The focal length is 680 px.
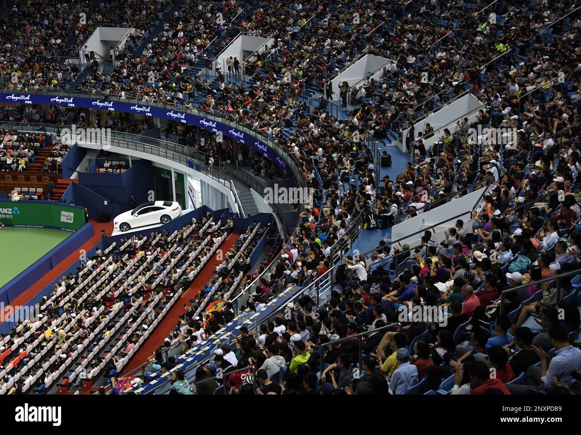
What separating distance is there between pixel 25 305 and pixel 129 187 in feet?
42.4

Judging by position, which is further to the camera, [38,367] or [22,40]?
[22,40]

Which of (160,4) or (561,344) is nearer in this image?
(561,344)

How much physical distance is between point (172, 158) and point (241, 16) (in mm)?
11446

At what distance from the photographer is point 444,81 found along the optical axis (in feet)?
91.5

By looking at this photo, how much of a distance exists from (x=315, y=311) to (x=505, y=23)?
20460 mm

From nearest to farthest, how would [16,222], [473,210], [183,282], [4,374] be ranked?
[473,210] → [4,374] → [183,282] → [16,222]

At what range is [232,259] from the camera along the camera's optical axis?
2592 cm

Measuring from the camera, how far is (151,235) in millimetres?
30950

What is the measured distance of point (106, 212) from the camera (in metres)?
37.9

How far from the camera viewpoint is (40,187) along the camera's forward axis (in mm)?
37895

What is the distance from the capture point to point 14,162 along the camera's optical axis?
3895 cm

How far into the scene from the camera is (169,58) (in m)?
40.9

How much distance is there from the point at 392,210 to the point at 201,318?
6.43 meters

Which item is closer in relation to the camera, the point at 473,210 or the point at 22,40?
the point at 473,210

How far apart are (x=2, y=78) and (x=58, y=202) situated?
36.2 ft

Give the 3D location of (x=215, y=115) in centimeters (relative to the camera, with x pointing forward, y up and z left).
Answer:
(3574, 538, 397)

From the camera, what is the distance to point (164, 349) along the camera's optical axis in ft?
60.6

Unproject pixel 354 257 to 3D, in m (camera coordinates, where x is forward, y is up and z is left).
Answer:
(17.07, -1.01, -1.61)

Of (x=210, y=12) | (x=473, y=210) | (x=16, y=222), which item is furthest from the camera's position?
(x=210, y=12)

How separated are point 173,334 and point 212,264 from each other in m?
7.97

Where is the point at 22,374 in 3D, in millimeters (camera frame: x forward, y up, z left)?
(21193, -4922, 8415)

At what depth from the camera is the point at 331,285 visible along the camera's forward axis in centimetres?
1616
